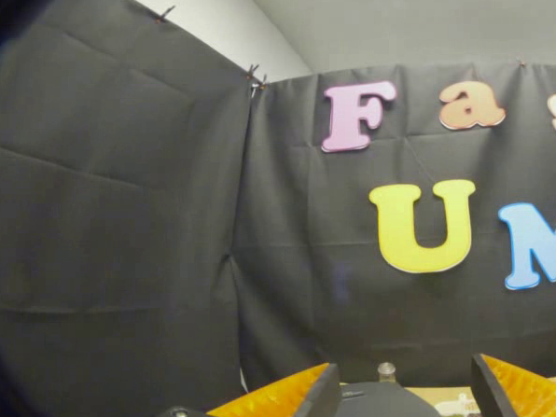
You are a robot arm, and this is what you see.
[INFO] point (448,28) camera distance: 1.952 m
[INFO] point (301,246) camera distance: 1.089 m
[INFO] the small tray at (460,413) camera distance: 0.518 m
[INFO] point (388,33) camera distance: 2.296 m
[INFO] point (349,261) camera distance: 0.987 m
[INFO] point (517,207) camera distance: 0.736 m
